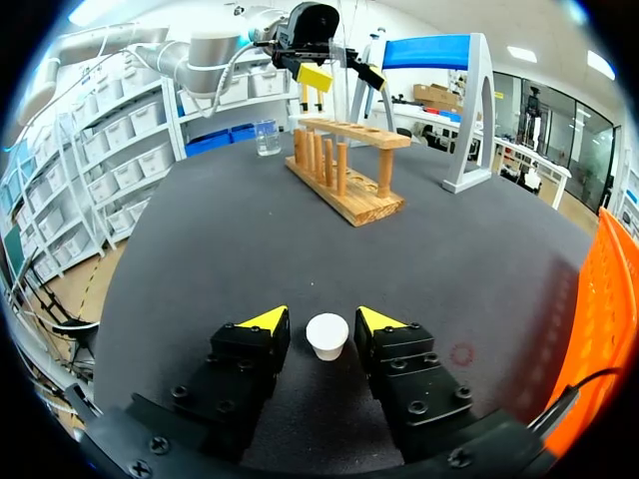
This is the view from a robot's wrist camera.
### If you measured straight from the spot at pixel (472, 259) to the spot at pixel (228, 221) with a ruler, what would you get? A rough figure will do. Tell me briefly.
Straight line: 269 millimeters.

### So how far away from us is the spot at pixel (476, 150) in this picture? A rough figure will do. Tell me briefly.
It's roughly 2886 millimeters from the lens.

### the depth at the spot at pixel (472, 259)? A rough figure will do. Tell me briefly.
About 159 millimeters.

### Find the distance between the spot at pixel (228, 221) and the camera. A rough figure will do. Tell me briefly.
About 238 millimeters from the camera.

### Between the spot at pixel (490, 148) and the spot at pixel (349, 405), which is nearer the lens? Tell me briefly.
The spot at pixel (349, 405) is nearer.

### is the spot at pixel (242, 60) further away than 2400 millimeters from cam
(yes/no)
No

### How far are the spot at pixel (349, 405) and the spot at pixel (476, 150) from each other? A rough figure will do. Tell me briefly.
4263 millimeters or so.

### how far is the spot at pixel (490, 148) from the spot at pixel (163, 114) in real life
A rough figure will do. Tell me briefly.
That's roughly 2258 millimeters.

